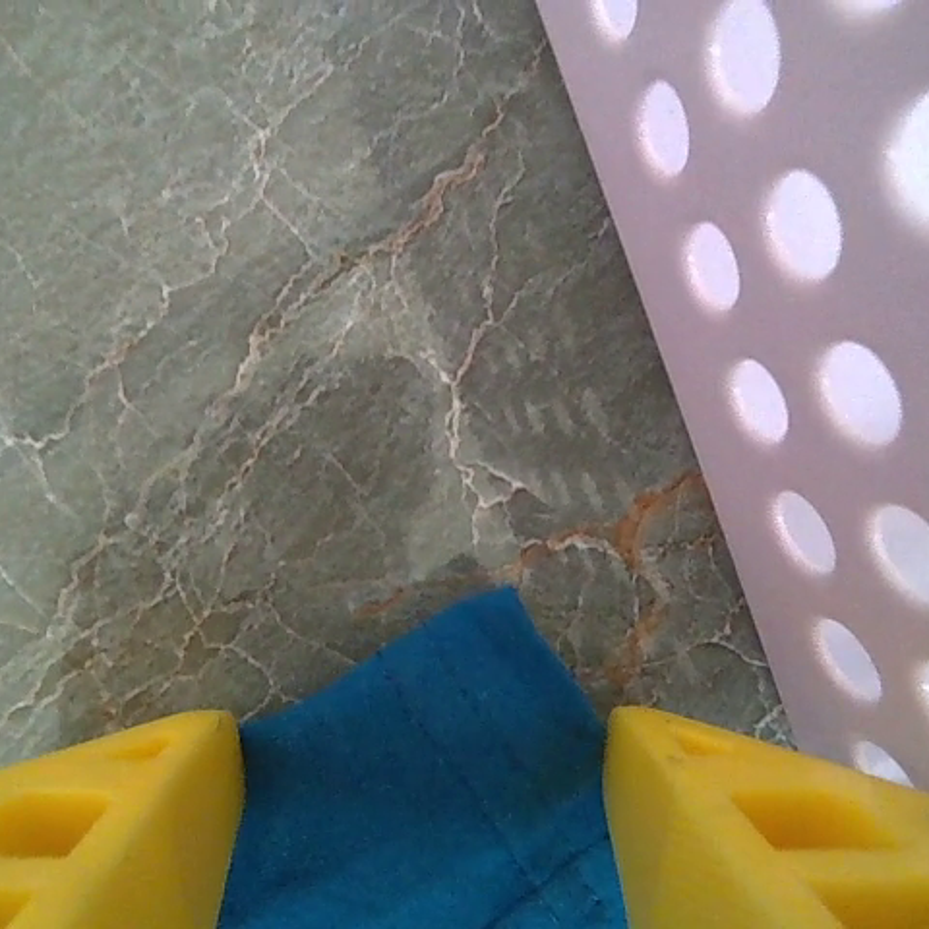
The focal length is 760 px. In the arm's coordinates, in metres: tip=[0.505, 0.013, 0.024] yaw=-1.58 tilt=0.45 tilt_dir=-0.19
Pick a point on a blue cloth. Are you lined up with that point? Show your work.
Blue cloth: pixel (424, 794)
Spot straight below the gripper: (419, 734)
Error right in the picture: about 0.001 m
Error up in the picture: about -0.008 m
Picture right, in the arm's axes = (cos(yaw), sin(yaw)) = (cos(-1.58), sin(-1.58)) = (-0.009, -1.000)
Picture up, in the arm's axes = (-sin(yaw), cos(yaw)) = (1.000, -0.009)
Move = error right * picture right + error up * picture up = 0.001 * (-0.009, -1.000) + (-0.008) * (1.000, -0.009) = (-0.008, -0.001) m
New position = tip + move = (0.505, 0.013) + (-0.008, -0.001) = (0.497, 0.012) m
Length of the move = sqrt((-0.008)^2 + (-0.001)^2) = 0.008 m
Lined up (within 0.02 m)? 0.008 < 0.02, so yes
